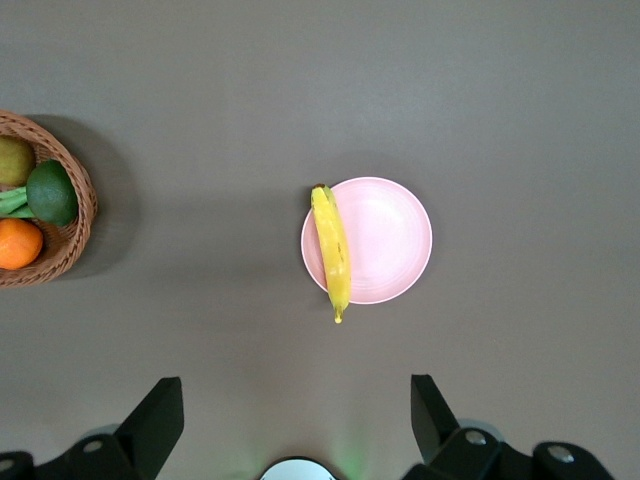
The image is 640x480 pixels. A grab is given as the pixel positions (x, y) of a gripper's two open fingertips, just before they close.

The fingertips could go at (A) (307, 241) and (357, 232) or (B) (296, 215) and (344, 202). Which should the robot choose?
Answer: A

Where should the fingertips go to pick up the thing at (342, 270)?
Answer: [[315, 252], [354, 245]]

